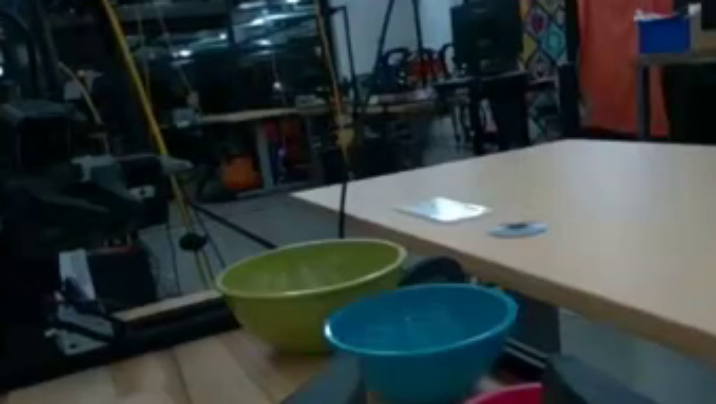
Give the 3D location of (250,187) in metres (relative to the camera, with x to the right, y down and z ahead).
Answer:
(-0.867, -0.109, 5.662)

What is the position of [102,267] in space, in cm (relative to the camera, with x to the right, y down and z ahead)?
(-105.0, 27.4, 286.3)

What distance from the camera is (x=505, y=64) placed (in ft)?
15.460

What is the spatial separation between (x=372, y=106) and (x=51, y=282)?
14.316ft

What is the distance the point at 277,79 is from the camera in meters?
5.569

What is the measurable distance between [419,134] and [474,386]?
450.0 cm

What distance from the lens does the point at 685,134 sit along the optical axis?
3307 mm

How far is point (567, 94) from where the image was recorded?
446.0 cm

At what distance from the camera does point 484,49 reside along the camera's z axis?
4.803 metres

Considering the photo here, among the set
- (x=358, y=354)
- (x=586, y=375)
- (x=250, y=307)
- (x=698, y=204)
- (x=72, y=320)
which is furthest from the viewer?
(x=698, y=204)

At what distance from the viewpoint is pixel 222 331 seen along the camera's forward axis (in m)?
0.770

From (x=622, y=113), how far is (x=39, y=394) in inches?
161.77

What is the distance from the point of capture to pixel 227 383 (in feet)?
2.044

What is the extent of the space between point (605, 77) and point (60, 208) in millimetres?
4309

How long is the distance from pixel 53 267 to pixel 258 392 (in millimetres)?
262

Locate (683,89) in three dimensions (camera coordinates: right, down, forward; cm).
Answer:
(156.0, -53.4, 328.1)

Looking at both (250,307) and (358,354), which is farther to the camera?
(250,307)

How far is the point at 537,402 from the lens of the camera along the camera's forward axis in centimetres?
42.3

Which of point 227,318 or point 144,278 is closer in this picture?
point 227,318

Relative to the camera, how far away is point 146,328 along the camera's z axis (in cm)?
75.9

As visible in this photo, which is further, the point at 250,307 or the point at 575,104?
the point at 575,104

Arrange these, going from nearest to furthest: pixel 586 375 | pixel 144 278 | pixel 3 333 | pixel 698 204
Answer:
pixel 586 375, pixel 3 333, pixel 698 204, pixel 144 278

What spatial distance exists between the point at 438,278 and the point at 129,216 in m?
0.340
